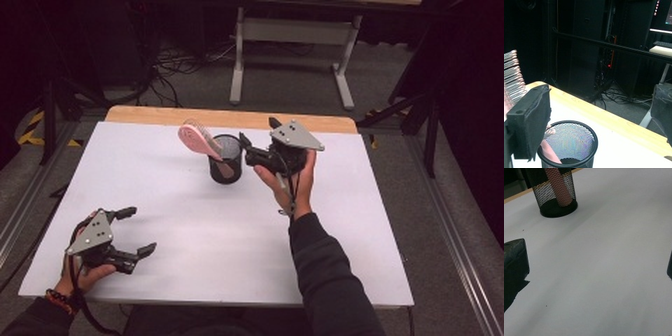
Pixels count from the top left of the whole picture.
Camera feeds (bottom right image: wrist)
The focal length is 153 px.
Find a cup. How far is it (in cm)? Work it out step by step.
Pixel: (556, 199)
Edges: (534, 194), (573, 186)
Span in the image = √((573 − 534)² + (194 − 186)²) = 40 px
Physical span ≈ 7.7 cm
Depth = focal length × physical span ÷ span in the image = 153 × 7.7 ÷ 40 = 29.5 cm
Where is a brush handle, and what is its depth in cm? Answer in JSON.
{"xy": [558, 185], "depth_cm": 27.8}
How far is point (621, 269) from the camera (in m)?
0.183
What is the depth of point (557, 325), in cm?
14.0
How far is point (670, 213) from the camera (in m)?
0.267
